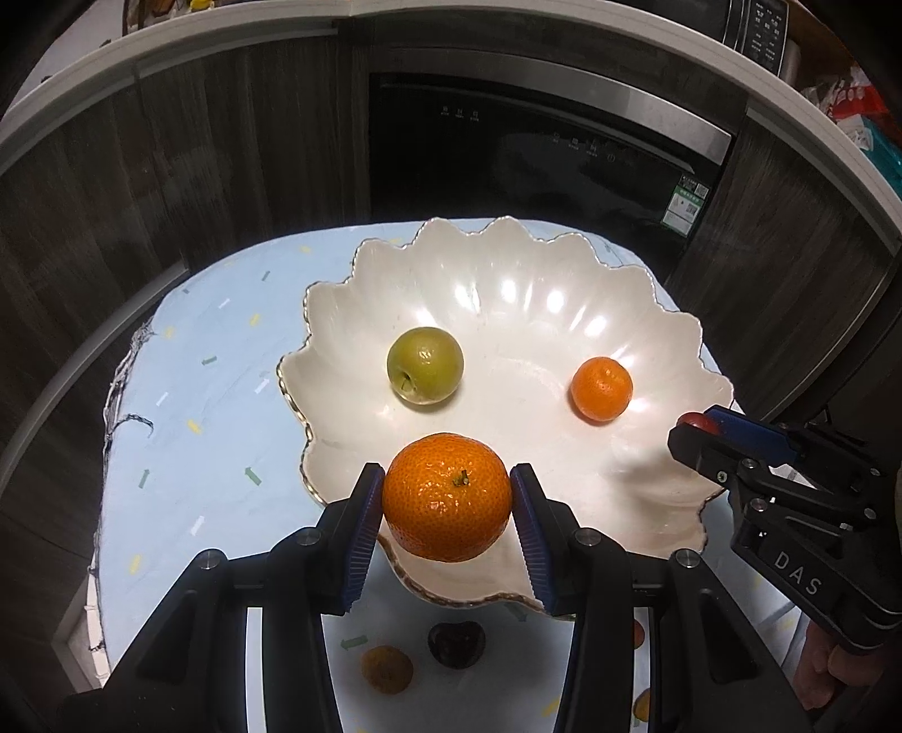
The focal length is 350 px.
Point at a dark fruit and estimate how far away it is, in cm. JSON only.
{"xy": [455, 643], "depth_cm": 13.1}
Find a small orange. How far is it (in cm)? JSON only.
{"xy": [602, 389], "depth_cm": 20.9}
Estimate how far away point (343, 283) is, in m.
0.218
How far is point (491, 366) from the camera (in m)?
0.252
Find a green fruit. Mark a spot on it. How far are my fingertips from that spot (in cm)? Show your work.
Where the fingertips would meet: pixel (444, 473), depth ≈ 13.1 cm
Green fruit: pixel (425, 365), depth ≈ 19.8 cm
Ahead = object depth - fingertip depth = 19.8 - 13.1 = 6.7 cm
Right of the fingertips ≈ -1.1 cm
Down from the fingertips ≈ -4.5 cm
Distance = √(ahead² + right² + down²) = √(6.7² + (-1.1)² + (-4.5)²) = 8.1 cm
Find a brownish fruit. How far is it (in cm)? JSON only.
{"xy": [386, 669], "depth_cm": 12.0}
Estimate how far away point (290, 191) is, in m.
0.515
